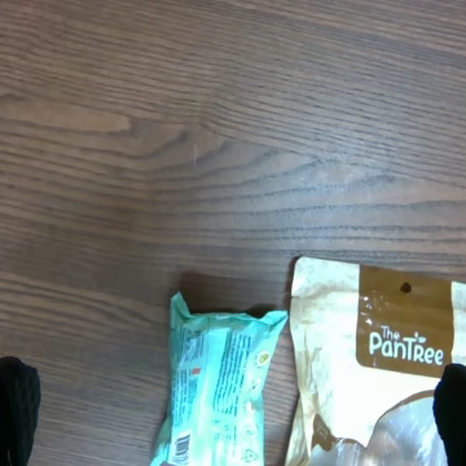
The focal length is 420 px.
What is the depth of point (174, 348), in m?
0.270
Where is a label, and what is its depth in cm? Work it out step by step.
Pixel: (405, 303)
Endpoints: (398, 370), (411, 274)
Apparent span = √((411 - 398)² + (370 - 274)²) = 97 px
Real span ≈ 6.5 cm
Depth = focal length · real span / apparent span = 420 · 6.5 / 97 = 28.1 cm
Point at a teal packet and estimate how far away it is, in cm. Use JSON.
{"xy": [221, 343], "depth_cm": 26.7}
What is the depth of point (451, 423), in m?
0.090
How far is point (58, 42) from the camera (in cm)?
28.2
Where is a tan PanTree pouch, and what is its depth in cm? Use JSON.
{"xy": [385, 324], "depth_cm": 27.3}
